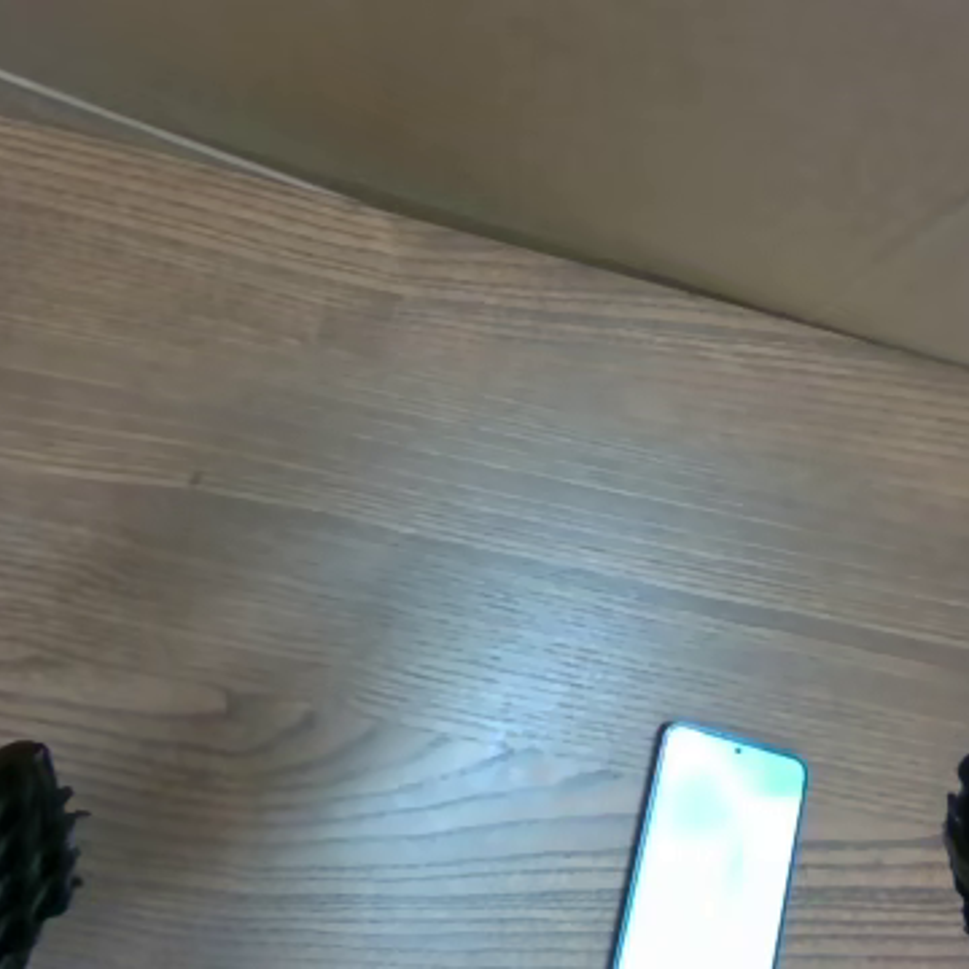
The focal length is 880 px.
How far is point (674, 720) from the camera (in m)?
0.425
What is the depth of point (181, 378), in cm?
41.9
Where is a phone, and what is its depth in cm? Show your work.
Pixel: (714, 857)
Edge pixels: (638, 843), (792, 872)
Apparent span = sqrt((792 - 638)^2 + (872 - 843)^2) = 157 px
Physical span: about 7.6 cm
Distance = focal length * physical span / apparent span = 880 * 7.6 / 157 = 42.6 cm
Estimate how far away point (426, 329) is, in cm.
44.7
